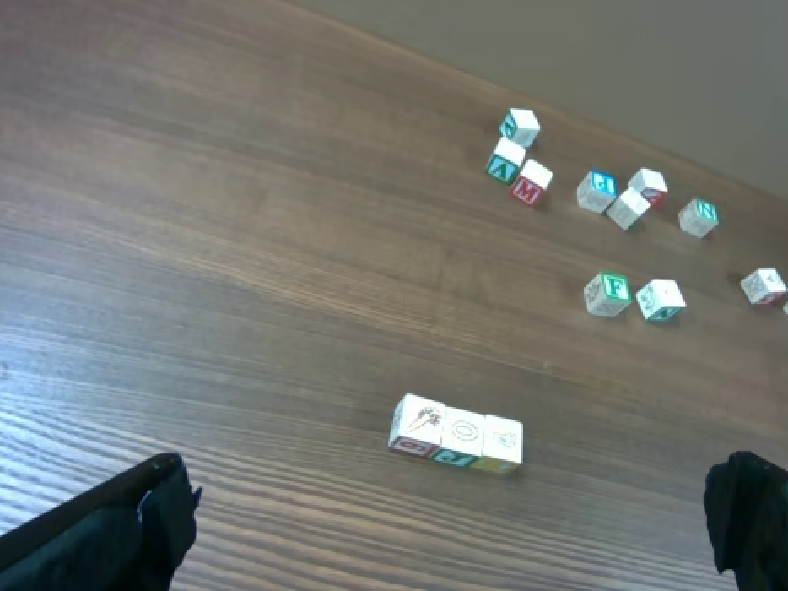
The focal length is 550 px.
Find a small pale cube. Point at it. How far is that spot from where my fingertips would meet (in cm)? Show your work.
Where the fingertips would meet: at (452, 482), depth ~ 9.5 cm
Small pale cube: at (417, 412), depth ~ 36.9 cm
Ahead = object depth - fingertip depth = 36.9 - 9.5 = 27.4 cm
Right of the fingertips ~ -2.6 cm
Down from the fingertips ~ 5.0 cm
Straight-line distance = sqrt(ahead**2 + right**2 + down**2) = sqrt(27.4**2 + (-2.6)**2 + 5.0**2) = 28.0 cm
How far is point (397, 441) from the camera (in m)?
0.37
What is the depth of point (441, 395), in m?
0.42
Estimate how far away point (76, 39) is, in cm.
47.3
